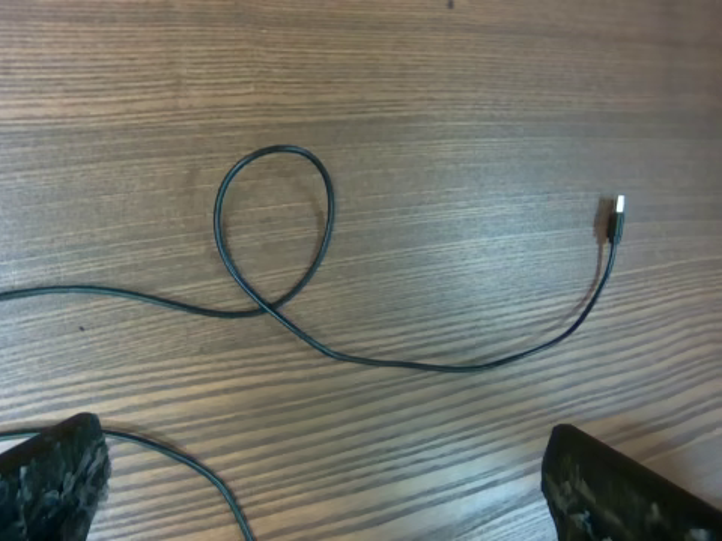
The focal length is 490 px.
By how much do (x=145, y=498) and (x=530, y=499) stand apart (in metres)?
0.250

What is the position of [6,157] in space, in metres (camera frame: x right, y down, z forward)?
(-0.163, -0.052, 0.214)

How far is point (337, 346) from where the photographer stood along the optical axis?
0.281 metres

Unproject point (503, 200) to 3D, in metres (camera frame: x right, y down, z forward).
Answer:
(0.093, -0.046, 0.328)

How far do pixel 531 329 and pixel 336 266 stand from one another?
5.85 inches

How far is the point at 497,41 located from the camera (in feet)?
1.066

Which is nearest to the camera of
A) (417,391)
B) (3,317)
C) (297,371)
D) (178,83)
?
(3,317)

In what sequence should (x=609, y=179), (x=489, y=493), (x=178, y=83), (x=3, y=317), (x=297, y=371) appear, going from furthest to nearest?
1. (x=609, y=179)
2. (x=489, y=493)
3. (x=297, y=371)
4. (x=178, y=83)
5. (x=3, y=317)

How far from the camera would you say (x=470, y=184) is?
0.317m

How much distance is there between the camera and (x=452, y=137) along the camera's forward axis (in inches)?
12.24

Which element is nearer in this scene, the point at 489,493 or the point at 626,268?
the point at 489,493

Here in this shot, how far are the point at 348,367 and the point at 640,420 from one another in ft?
0.814

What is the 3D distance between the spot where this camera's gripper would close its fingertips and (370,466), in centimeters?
21.2

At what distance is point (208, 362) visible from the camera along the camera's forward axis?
251 millimetres

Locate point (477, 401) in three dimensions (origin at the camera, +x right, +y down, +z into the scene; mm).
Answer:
(75, 85, 321)

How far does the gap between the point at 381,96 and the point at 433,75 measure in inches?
1.59

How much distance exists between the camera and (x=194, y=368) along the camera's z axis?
0.249 m

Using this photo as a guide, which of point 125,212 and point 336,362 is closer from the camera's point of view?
point 125,212

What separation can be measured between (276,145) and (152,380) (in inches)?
5.50

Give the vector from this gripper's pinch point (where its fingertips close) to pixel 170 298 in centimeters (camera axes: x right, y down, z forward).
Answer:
(-9.1, -2.0, 14.8)

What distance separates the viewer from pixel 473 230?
0.318 metres

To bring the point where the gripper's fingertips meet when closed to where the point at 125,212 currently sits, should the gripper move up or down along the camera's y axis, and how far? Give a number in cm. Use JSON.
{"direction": "up", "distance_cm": 6.3}

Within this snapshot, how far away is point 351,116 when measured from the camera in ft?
0.929

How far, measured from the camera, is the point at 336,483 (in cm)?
28.1

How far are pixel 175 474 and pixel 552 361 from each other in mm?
253

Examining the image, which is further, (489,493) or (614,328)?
(614,328)

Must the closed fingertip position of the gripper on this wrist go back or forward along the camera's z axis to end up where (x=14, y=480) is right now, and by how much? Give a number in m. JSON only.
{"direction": "back", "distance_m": 0.029}
